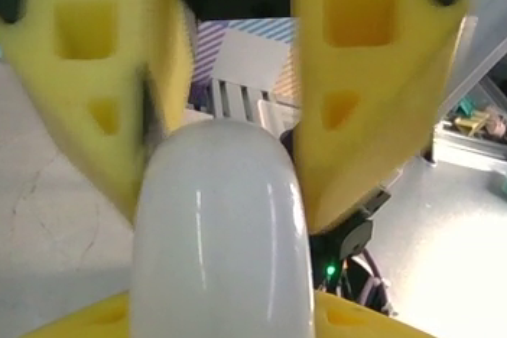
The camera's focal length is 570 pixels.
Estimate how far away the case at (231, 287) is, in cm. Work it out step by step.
Physical span ≈ 1.9 cm
Edges: (132, 287), (311, 287)
Span in the image = 311 − 132 = 179 px
Depth = focal length × physical span / span in the image = 570 × 1.9 / 179 = 6.1 cm
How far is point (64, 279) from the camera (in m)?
0.422
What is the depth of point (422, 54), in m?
0.079
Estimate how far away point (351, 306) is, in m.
0.079
